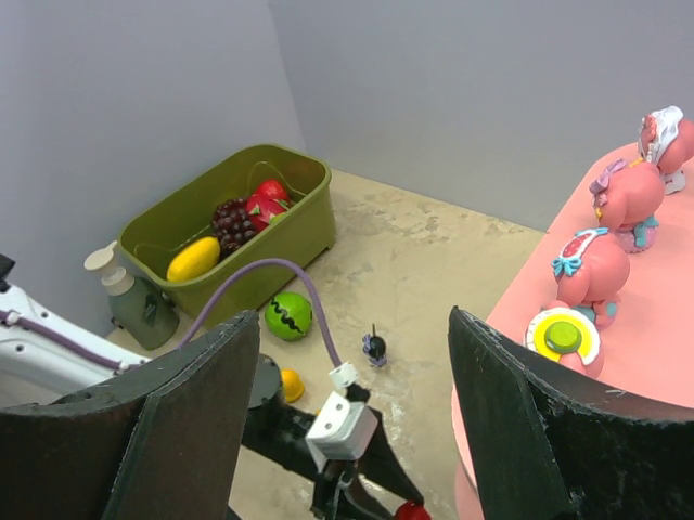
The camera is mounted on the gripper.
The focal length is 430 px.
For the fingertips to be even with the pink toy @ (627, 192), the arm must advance 13.2 centimetres.
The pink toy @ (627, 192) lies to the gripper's right.
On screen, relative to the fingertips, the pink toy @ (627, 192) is higher.
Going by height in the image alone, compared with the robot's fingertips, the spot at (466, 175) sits higher.
